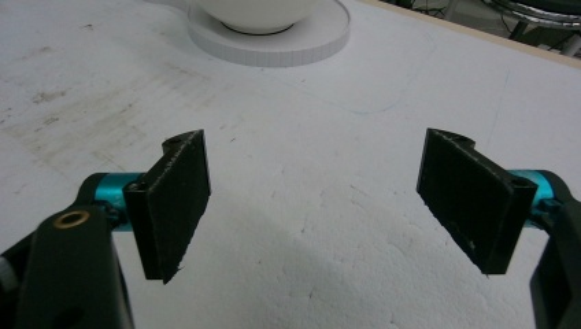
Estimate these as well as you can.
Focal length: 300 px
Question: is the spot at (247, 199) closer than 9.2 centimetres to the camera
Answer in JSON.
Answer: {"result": false}

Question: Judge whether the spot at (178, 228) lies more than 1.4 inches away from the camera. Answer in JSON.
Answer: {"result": true}

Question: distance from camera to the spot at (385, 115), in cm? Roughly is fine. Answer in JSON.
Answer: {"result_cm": 22}

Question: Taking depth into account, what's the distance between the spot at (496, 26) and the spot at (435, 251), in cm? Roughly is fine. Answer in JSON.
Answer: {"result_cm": 211}

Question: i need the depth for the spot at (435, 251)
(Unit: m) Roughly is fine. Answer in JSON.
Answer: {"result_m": 0.15}

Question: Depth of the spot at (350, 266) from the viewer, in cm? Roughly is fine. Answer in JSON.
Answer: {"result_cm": 14}

